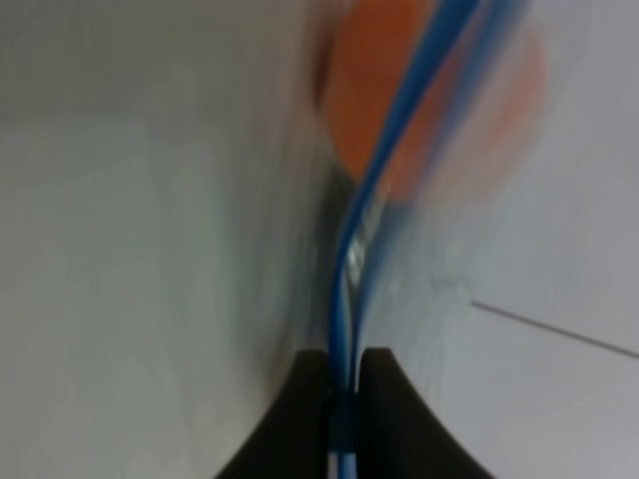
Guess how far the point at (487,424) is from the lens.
55.8 cm
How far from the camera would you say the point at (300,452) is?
8.3 cm
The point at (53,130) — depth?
11.5 cm
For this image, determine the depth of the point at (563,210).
39.3 cm
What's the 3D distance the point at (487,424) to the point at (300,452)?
51.7 cm
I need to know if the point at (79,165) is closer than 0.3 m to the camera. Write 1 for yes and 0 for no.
1
